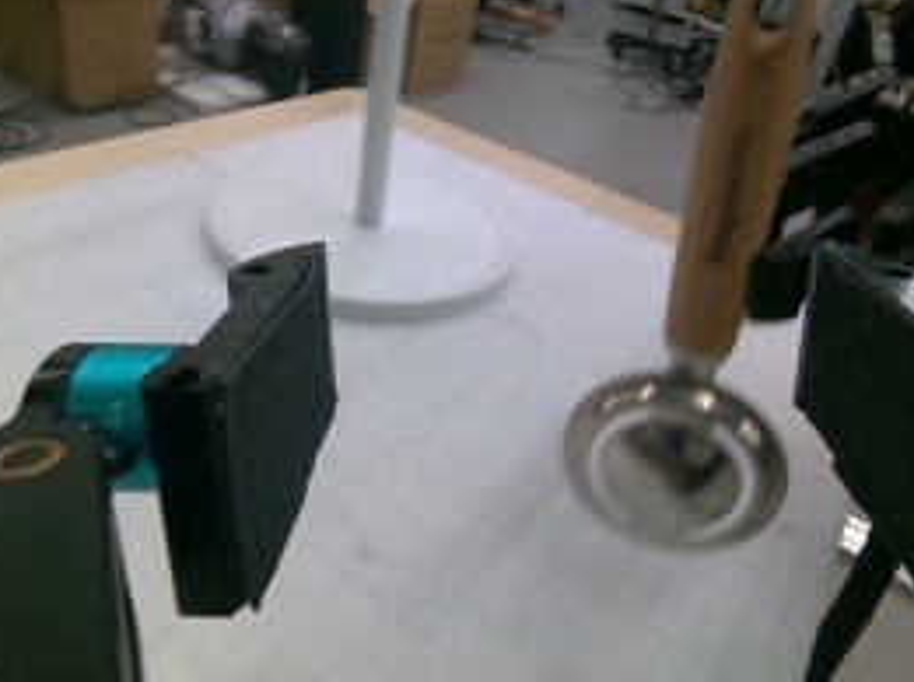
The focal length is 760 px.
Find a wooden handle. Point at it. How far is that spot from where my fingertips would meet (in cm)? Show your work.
Where the fingertips would meet: at (558, 312), depth ≈ 11.4 cm
Wooden handle: at (754, 92), depth ≈ 18.7 cm
Forward = object depth - fingertip depth = 18.7 - 11.4 = 7.3 cm
Right of the fingertips ≈ 5.5 cm
Down from the fingertips ≈ -4.9 cm
Total distance = sqrt(forward^2 + right^2 + down^2) = sqrt(7.3^2 + 5.5^2 + (-4.9)^2) = 10.4 cm
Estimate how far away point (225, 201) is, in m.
0.502
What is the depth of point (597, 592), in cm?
30.8
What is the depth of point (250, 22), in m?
2.440
